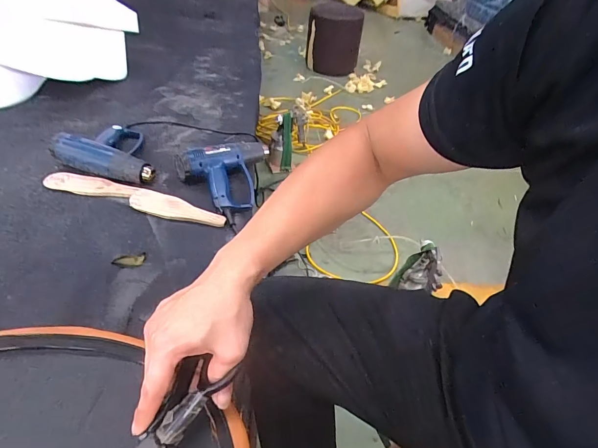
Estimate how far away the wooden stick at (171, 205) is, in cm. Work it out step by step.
Opposite edges: (129, 197), (225, 222)
Actual span ≈ 22.1 cm
Span in pixels = sqrt((225 - 129)^2 + (222 - 197)^2) = 99 px
Focal length ≈ 350 px
Distance = focal length * actual span / span in pixels = 350 * 22.1 / 99 = 78.1 cm
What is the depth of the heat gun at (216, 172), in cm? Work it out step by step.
Opposite edges: (175, 158), (264, 157)
Actual span ≈ 22.1 cm
Span in pixels = sqrt((264 - 175)^2 + (158 - 157)^2) = 89 px
Distance = focal length * actual span / span in pixels = 350 * 22.1 / 89 = 86.9 cm
